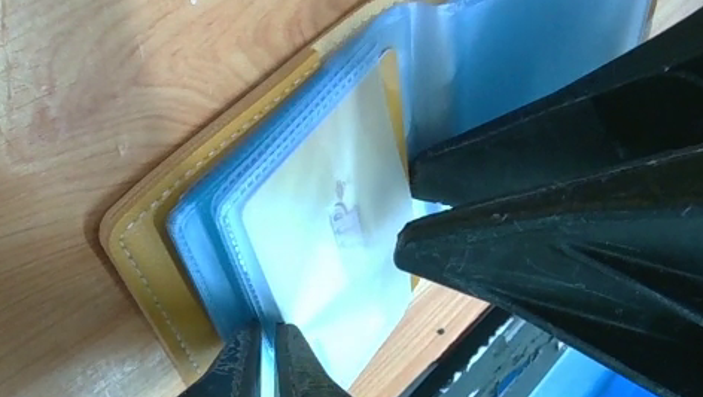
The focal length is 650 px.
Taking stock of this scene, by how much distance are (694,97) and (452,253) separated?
62 mm

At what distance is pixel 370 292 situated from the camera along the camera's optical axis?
0.173 meters

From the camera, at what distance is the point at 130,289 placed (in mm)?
114

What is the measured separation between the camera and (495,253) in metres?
0.145

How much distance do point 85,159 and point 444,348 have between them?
0.667 feet

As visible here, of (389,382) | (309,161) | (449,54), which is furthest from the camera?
(389,382)

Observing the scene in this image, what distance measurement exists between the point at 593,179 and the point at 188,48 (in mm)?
83

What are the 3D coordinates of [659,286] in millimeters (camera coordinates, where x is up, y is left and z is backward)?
(-18, -62, -138)

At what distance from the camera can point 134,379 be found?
0.427 ft

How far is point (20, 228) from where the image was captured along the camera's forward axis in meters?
0.096

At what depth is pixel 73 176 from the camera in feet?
0.329

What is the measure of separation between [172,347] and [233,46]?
6.1 cm

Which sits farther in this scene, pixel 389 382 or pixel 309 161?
pixel 389 382

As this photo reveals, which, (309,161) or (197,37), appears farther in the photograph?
(309,161)

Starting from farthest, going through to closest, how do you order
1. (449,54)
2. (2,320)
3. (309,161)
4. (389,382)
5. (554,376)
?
(554,376) → (389,382) → (449,54) → (309,161) → (2,320)

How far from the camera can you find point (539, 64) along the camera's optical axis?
0.170 meters

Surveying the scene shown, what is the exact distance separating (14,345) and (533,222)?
0.102 metres

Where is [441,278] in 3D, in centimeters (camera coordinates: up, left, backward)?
(-1.9, -2.1, -15.5)

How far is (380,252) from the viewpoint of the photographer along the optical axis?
0.557 feet

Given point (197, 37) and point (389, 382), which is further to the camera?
point (389, 382)

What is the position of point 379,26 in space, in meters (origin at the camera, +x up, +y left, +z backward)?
(0.036, -0.005, -0.140)

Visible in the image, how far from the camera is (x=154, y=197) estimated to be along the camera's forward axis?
0.112 meters

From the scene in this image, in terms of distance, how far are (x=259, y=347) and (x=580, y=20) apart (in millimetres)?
111
